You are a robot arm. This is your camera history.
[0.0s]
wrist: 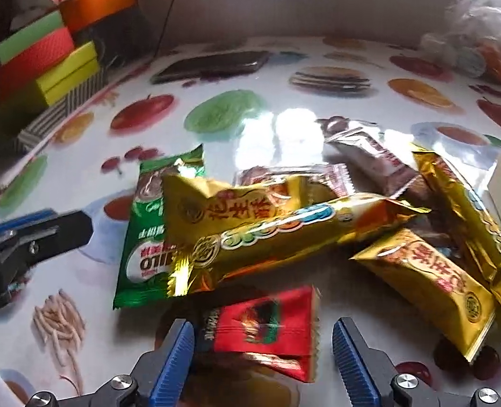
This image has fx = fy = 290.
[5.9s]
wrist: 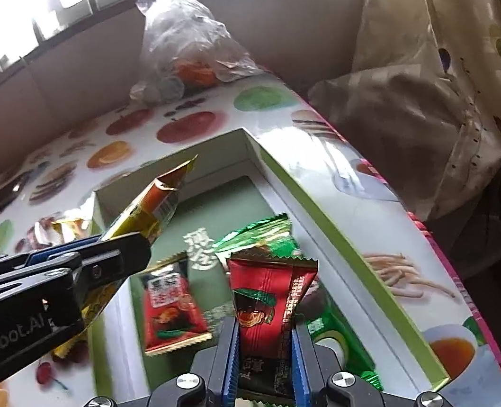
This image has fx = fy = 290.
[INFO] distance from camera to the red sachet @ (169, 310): 6 in
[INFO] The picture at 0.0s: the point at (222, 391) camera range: 4 in
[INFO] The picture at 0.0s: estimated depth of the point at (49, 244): 4 in
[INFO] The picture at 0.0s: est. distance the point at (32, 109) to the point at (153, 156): 15 in
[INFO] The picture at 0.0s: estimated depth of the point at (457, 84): 11 in
